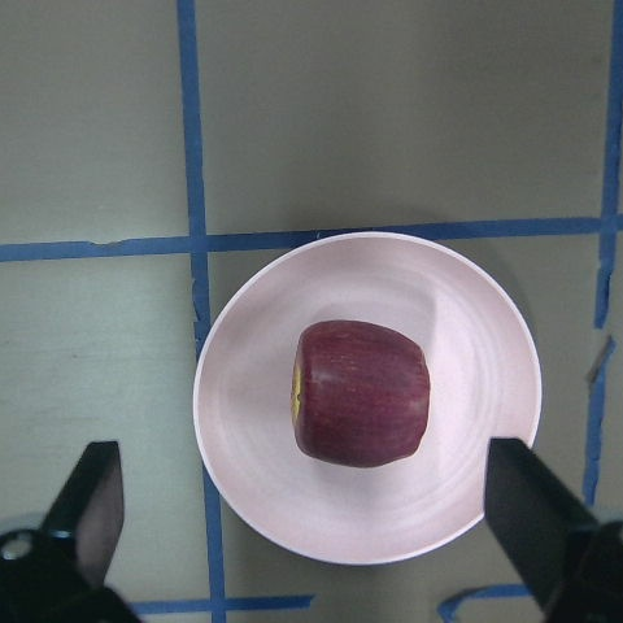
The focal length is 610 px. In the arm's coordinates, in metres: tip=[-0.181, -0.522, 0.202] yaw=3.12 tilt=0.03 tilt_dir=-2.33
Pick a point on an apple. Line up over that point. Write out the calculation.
Apple: at (361, 375)
Going straight down, the gripper lands at: (278, 313)
Offset right in the image ≈ 0.036 m
Offset up in the image ≈ -0.018 m
Image right, in the arm's axes = (cos(yaw), sin(yaw)) = (cos(3.12), sin(3.12)) = (-1.000, 0.022)
Image up, in the arm's axes = (-sin(yaw), cos(yaw)) = (-0.022, -1.000)
Move = offset right * image right + offset up * image up = 0.036 * (-1.000, 0.022) + (-0.018) * (-0.022, -1.000) = (-0.036, 0.019) m
Goal = tip + move = (-0.181, -0.522) + (-0.036, 0.019) = (-0.217, -0.503) m
Length of the move = sqrt((-0.036)^2 + 0.019^2) = 0.041 m
Lined up before moving (within 0.02 m)? 0.041 >= 0.02, so no
